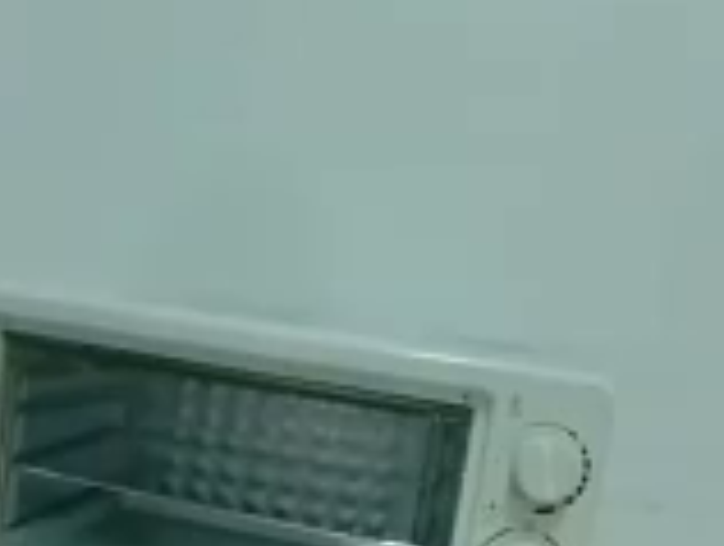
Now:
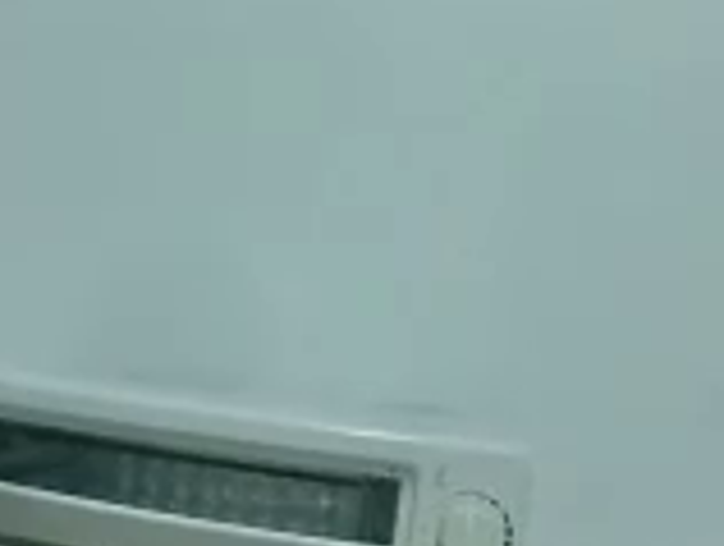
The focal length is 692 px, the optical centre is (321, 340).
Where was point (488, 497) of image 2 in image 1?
[565, 428]
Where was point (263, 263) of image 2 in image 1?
[330, 194]
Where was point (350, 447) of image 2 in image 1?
[421, 372]
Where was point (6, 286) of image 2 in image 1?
[69, 219]
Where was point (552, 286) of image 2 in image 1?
[629, 221]
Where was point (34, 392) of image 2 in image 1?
[96, 313]
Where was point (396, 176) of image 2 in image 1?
[467, 105]
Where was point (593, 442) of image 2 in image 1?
[668, 385]
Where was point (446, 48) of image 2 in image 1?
out of view
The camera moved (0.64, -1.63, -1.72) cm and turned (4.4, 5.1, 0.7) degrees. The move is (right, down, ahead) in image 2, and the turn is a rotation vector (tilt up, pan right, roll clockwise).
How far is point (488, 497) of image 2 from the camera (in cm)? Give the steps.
Same point in image 1: (565, 428)
Lens distortion: too large to triangulate
Depth by eye: about 41.1 cm
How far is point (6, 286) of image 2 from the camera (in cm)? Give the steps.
Same point in image 1: (69, 219)
Lens distortion: too large to triangulate
Depth by eye: about 81.8 cm
